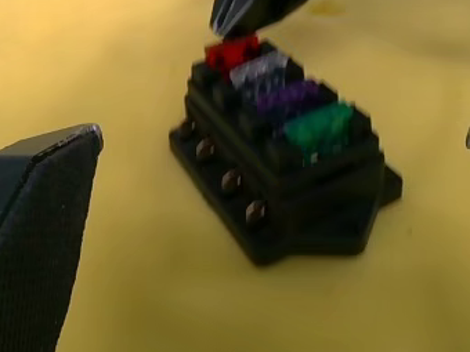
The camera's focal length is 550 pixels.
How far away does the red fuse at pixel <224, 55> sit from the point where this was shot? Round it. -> ~18 cm
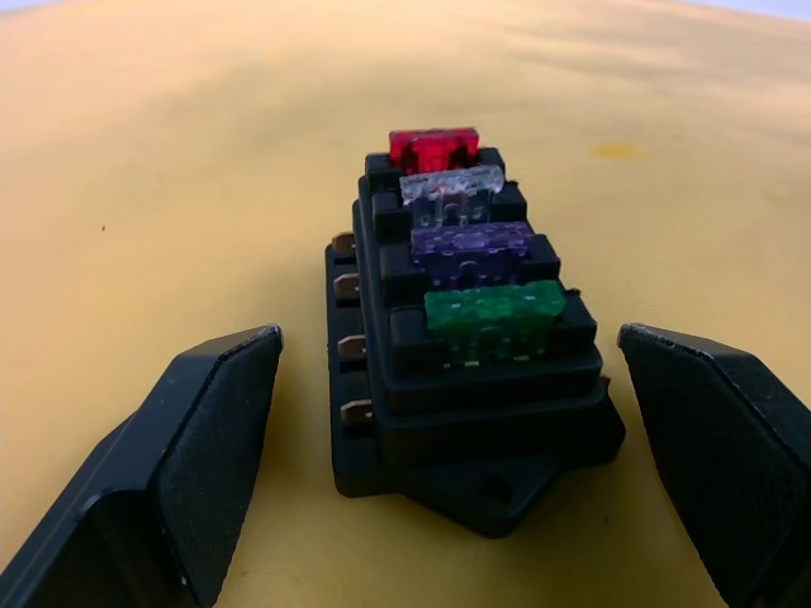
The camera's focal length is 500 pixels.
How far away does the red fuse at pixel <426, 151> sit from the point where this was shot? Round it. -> ~12 cm
